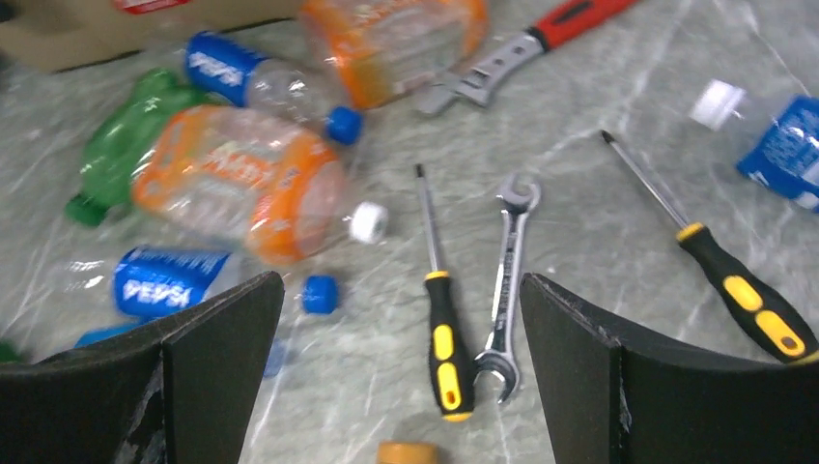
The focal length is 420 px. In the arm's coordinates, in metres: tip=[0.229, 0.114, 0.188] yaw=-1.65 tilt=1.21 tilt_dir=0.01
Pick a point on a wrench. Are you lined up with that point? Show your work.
Wrench: at (495, 358)
Where the gripper would land, going straight down: (460, 327)
Gap right in the image ~ 0.023 m
Gap up in the image ~ -0.020 m
Image right, in the arm's axes = (cos(yaw), sin(yaw)) = (cos(-1.65), sin(-1.65)) = (-0.079, -0.997)
Image up, in the arm's axes = (-sin(yaw), cos(yaw)) = (0.997, -0.079)
Move = gap right * image right + gap up * image up = 0.023 * (-0.079, -0.997) + (-0.020) * (0.997, -0.079) = (-0.022, -0.021) m
New position = tip + move = (0.229, 0.114) + (-0.022, -0.021) = (0.207, 0.093) m
Distance to move = sqrt((-0.022)**2 + (-0.021)**2) = 0.030 m
Lined up (within 0.02 m)? 0.030 >= 0.02, so no
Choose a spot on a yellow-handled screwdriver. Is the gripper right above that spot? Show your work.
Yellow-handled screwdriver: at (769, 319)
Where the gripper would land, going straight down: (460, 327)
Gap right in the image ~ 0.192 m
Gap up in the image ~ 0.000 m
Image right, in the arm's axes = (cos(yaw), sin(yaw)) = (cos(-1.65), sin(-1.65)) = (-0.079, -0.997)
Image up, in the arm's axes = (-sin(yaw), cos(yaw)) = (0.997, -0.079)
Move = gap right * image right + gap up * image up = 0.192 * (-0.079, -0.997) + 0.000 * (0.997, -0.079) = (-0.015, -0.191) m
New position = tip + move = (0.229, 0.114) + (-0.015, -0.191) = (0.214, -0.077) m
Distance to move = sqrt((-0.015)**2 + (-0.191)**2) = 0.192 m
Lined up (within 0.02 m)? 0.192 >= 0.02, so no
